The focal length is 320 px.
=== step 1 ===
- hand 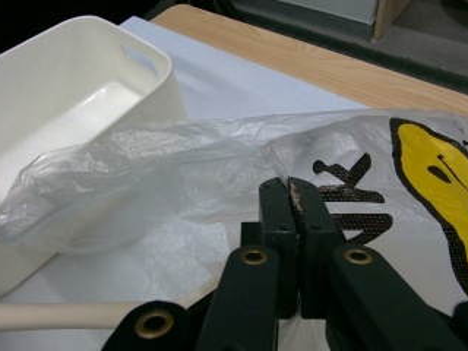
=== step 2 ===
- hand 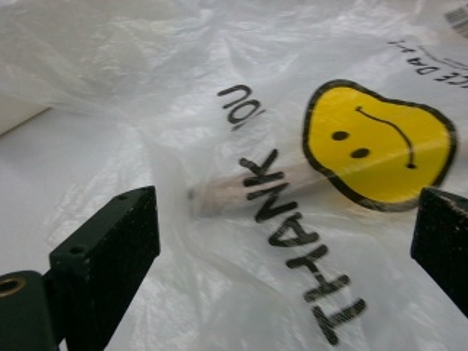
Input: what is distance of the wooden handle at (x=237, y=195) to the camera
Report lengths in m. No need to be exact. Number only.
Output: 0.21
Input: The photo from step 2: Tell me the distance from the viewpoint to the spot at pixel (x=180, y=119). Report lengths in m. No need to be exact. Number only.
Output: 0.27
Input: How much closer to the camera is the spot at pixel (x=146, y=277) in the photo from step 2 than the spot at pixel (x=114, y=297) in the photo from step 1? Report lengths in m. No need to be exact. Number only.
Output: 0.09
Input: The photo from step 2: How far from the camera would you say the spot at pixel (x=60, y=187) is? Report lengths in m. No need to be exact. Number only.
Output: 0.23
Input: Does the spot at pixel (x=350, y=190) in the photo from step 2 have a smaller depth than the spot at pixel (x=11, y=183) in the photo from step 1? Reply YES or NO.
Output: YES
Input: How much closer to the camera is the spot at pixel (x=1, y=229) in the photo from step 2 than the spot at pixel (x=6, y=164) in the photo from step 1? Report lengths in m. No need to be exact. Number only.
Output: 0.18
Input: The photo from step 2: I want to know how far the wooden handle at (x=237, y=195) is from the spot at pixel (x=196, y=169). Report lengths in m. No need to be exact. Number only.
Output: 0.04
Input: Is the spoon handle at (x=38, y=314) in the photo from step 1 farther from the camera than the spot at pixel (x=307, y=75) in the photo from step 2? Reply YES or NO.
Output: NO
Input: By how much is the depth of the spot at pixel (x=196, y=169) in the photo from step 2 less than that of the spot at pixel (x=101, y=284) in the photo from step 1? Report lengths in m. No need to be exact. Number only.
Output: 0.05
